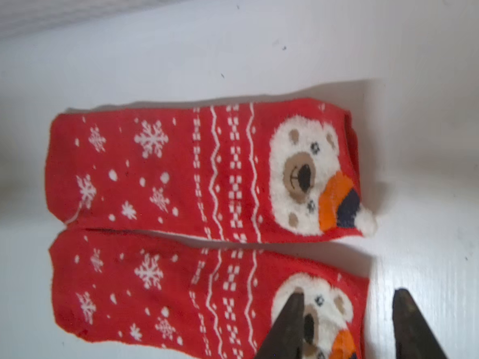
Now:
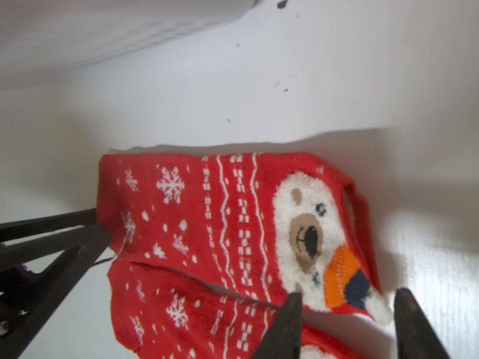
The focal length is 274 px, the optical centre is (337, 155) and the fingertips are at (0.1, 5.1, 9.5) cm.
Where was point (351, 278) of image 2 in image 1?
[343, 199]
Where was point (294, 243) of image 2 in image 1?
[287, 181]
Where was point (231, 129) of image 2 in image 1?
[223, 84]
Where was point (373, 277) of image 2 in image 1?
[362, 196]
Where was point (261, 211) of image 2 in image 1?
[256, 155]
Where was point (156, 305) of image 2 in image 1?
[120, 269]
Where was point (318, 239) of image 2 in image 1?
[311, 175]
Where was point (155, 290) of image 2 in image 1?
[118, 255]
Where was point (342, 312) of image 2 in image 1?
[332, 236]
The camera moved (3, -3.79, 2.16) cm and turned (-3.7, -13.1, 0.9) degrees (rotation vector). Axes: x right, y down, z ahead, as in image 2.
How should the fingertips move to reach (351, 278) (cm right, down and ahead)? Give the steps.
Match in image 1: (343, 199)
Lens distortion: small
With the camera's turn undone = (343, 199) rotated by (3.7, 13.1, -0.9) degrees = (407, 181)
Disparity in y = 181 - 278 = -97 px
Pixels from centre = 181 - 155 = 26 px
Depth = (focal length * move down - pixels from centre * move ahead) / disparity = (274 * (-3.79) - 26 * 2.16) / (-97) = (-1038.46 - 56.16) / (-97) = -1094.62 / (-97) = 11.3 cm
Right of the camera ~ 0.6 cm
Down from the camera ~ 4.7 cm
From the fingertips = (right, down, depth) - fingertips = (0.6, 4.7, 11.3) - (0.1, 5.1, 9.5) = (0.5, -0.4, 1.8) cm
Would the fingertips close on that exact spot? no
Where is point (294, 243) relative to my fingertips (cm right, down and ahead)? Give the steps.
Match in image 1: (287, 181)
Lens distortion: small
With the camera's turn undone = (287, 181) rotated by (3.7, 13.1, -0.9) degrees = (351, 163)
Disparity in y = 163 - 243 = -80 px
Pixels from centre = 163 - 155 = 8 px
Depth = (focal length * move down - pixels from centre * move ahead) / disparity = (274 * (-3.79) - 8 * 2.16) / (-80) = (-1038.46 - 17.28) / (-80) = -1055.74 / (-80) = 13.2 cm
Right of the camera ~ -2.1 cm
Down from the camera ~ 4.0 cm
From the fingertips = (right, down, depth) - fingertips = (-2.1, 4.0, 13.2) - (0.1, 5.1, 9.5) = (-2.2, -1.1, 3.7) cm
Would the fingertips close on that exact spot? no
